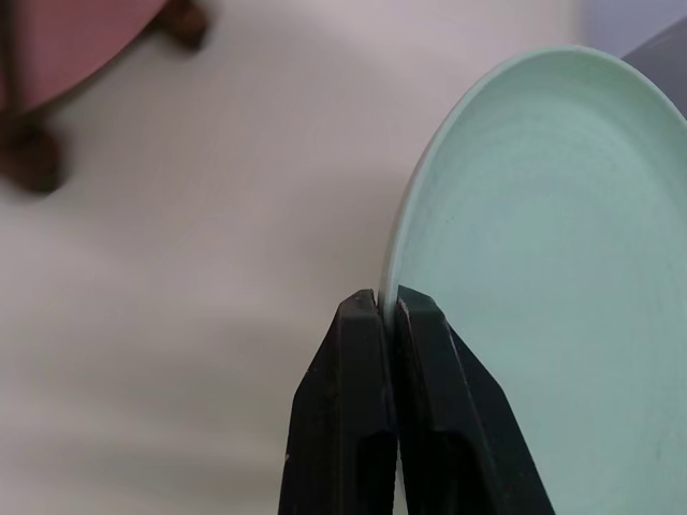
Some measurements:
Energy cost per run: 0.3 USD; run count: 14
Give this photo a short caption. Black gripper holding a mint-green plate
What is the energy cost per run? The energy cost per run is 0.3 USD.
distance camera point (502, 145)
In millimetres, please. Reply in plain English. From the look of it, point (502, 145) is 132 mm from the camera.
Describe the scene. A black gripper holds a pale green plate by its edge above a whitish surface. A blurry pink object with dark brown parts beside it is in the top left corner, and something grayish-purple shows at the top right.
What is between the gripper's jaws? The rim of a pale green plate
